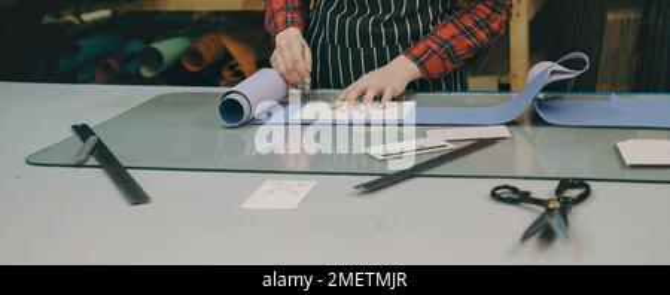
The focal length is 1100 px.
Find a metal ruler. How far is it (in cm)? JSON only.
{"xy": [423, 166], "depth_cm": 213.2}
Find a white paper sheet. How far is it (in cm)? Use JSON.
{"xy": [355, 112], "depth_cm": 255.4}
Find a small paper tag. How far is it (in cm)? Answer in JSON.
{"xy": [408, 148], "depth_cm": 223.7}
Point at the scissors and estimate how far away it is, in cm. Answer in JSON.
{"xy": [551, 206], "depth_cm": 188.3}
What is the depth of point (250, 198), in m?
2.023
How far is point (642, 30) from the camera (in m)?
3.771
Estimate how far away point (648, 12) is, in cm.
374.8
